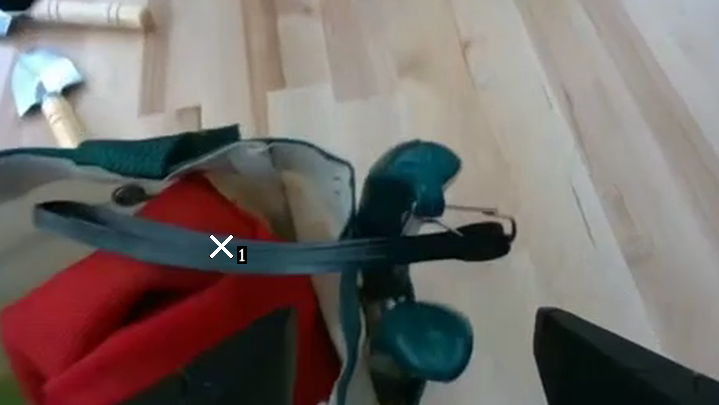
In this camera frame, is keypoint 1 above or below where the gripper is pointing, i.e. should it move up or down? I'd say up.
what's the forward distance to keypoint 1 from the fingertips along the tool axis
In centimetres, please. Keypoint 1: 1.0 cm.
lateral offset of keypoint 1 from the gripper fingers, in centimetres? Just about 4.3 cm left.
